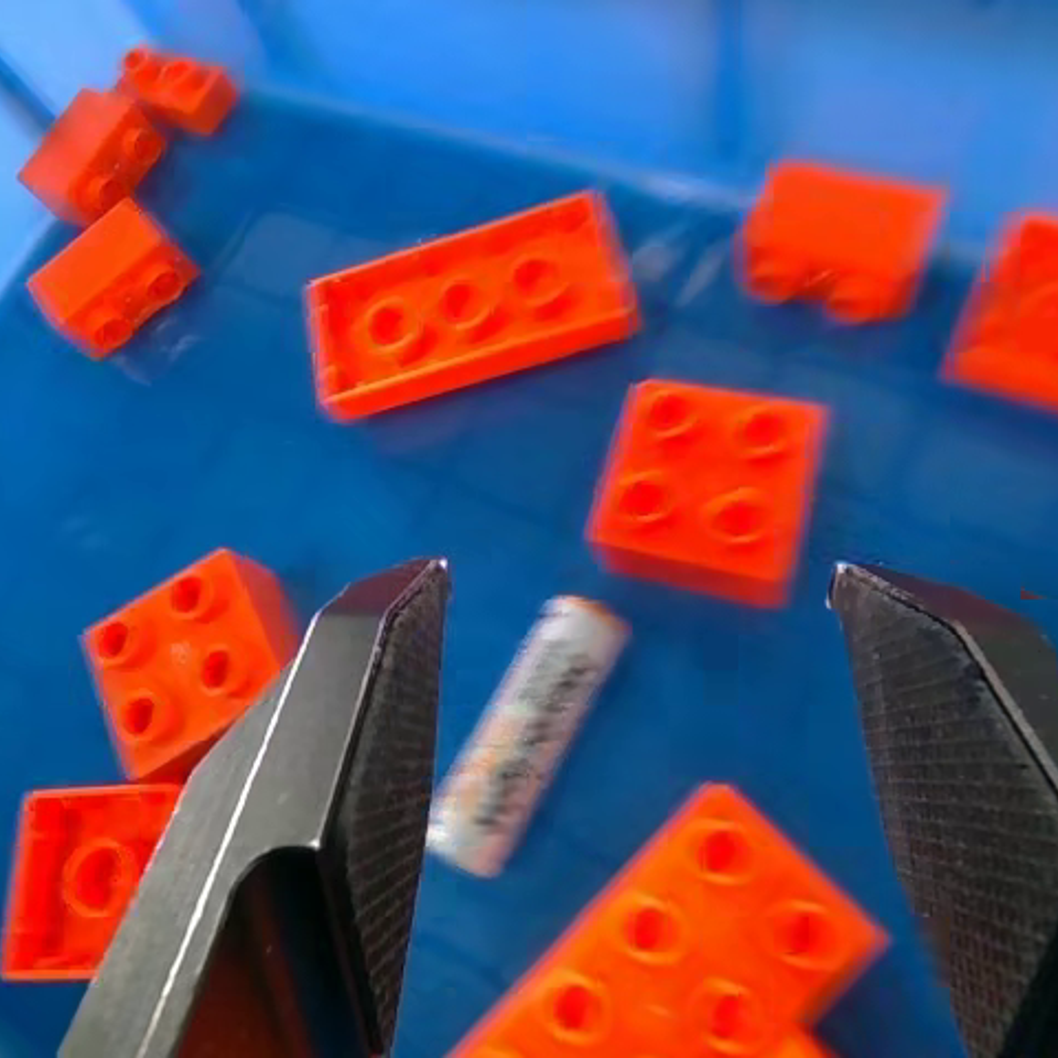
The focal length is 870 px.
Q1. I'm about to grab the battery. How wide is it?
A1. 1.4cm

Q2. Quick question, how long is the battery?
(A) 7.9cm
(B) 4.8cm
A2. B

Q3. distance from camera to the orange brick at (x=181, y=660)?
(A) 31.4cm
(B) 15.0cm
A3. B

